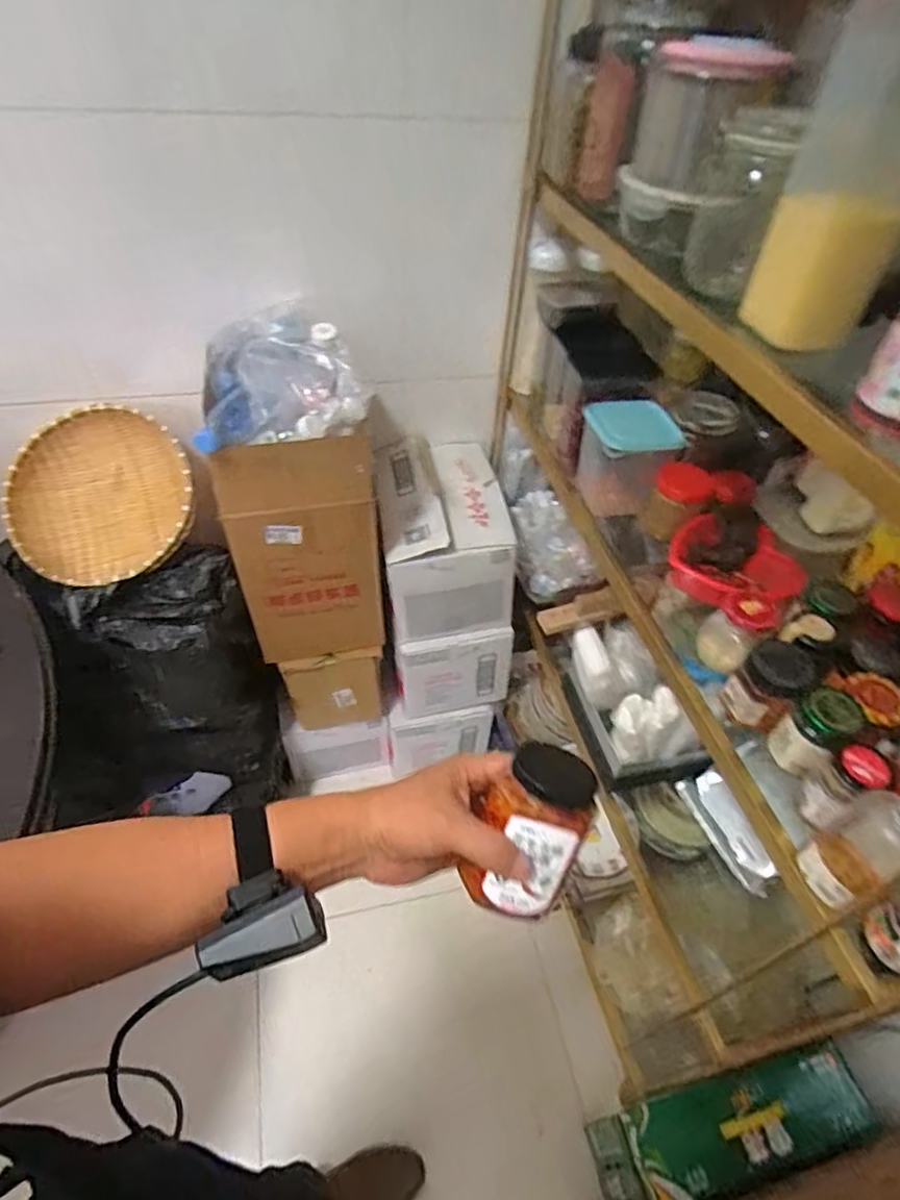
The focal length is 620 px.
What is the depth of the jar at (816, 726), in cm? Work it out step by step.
Edges: (773, 760), (856, 702)
Actual size ≈ 11.3 cm
Apparent size = sqrt((856 - 773)^2 + (760 - 702)^2) = 101 px
Depth = focal length * actual size / apparent size = 620 * 11.3 / 101 = 69.4 cm
